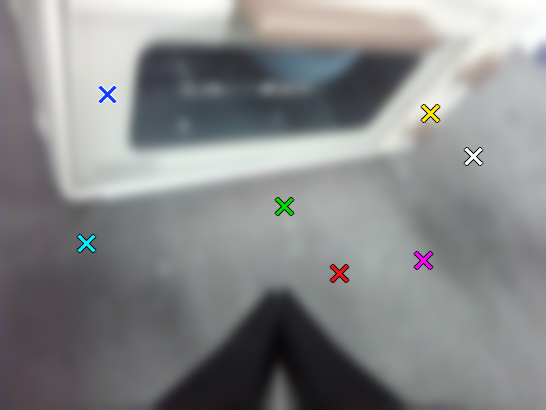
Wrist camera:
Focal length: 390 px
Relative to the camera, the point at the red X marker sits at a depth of 363mm.
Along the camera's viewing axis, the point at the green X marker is 380mm out.
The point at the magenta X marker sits 412mm from the camera.
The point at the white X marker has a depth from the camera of 559mm.
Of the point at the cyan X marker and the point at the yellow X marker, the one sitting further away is the point at the yellow X marker.
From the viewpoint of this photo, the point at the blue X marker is 207mm away.
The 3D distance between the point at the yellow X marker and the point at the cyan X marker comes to 331mm.
